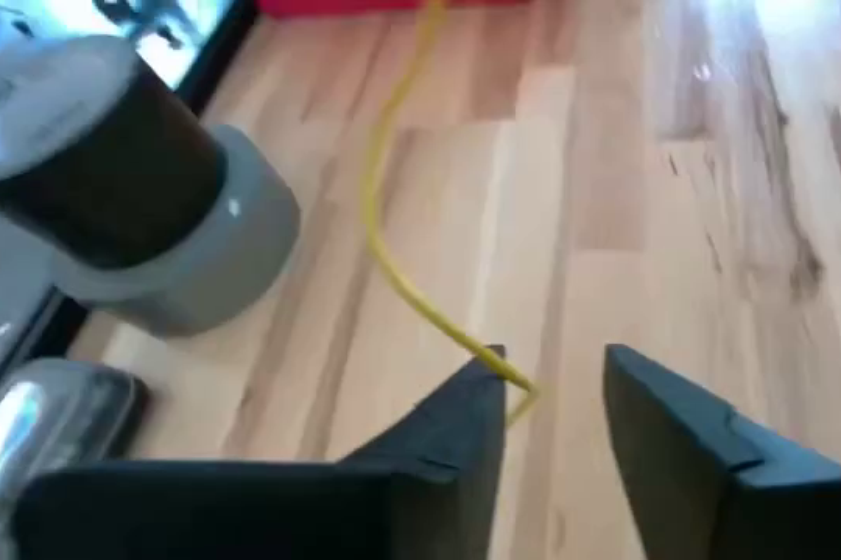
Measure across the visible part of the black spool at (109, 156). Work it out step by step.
Real size ≈ 12.1 cm
Opposite edges: (109, 38), (109, 268)
Apparent size = 268 - 38 = 230 px
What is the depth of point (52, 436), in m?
0.256
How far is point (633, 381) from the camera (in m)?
0.082
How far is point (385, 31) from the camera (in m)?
0.446
